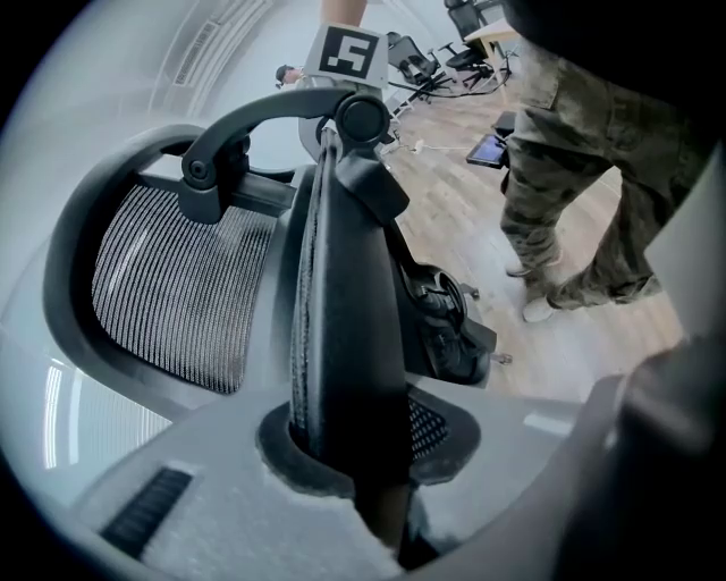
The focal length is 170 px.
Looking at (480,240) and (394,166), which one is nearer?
(480,240)

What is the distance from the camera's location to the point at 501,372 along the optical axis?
66.4 centimetres

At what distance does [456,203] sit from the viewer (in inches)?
42.70

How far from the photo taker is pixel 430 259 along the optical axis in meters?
1.149

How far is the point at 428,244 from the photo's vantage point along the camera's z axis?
1191 mm

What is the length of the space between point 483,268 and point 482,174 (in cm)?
73.9

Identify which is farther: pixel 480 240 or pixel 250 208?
pixel 480 240

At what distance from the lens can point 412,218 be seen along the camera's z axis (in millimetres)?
1357

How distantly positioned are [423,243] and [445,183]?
1.831ft

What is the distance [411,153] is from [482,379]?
2122 millimetres

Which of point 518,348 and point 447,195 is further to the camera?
point 447,195

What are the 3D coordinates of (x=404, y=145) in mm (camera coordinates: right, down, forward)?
(492, -1735, 1707)

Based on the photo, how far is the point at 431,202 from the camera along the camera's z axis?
4.101ft

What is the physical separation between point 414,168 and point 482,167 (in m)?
0.706

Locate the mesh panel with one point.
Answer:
(170,295)

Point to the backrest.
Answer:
(340, 339)

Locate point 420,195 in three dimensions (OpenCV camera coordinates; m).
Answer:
(0.490, -0.807, 1.351)

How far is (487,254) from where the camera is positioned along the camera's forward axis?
87.3cm

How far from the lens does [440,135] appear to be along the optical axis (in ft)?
4.354
